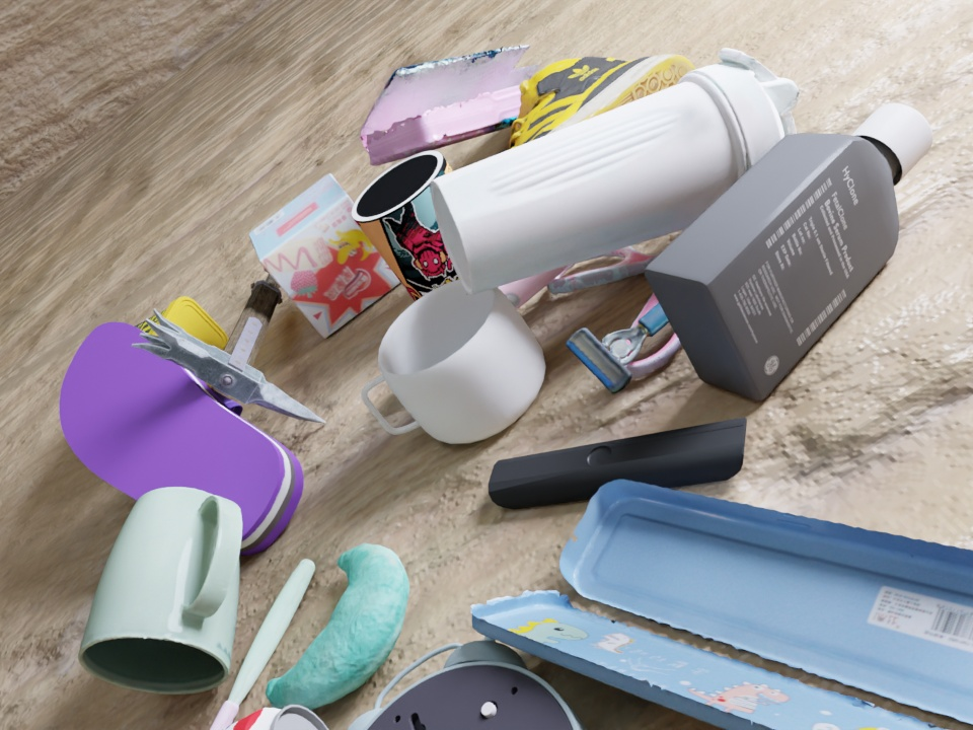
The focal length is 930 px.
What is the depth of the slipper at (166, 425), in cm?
71.6
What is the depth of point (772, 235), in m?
0.47
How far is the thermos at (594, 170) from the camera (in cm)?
55.8
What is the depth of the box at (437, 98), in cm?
80.6
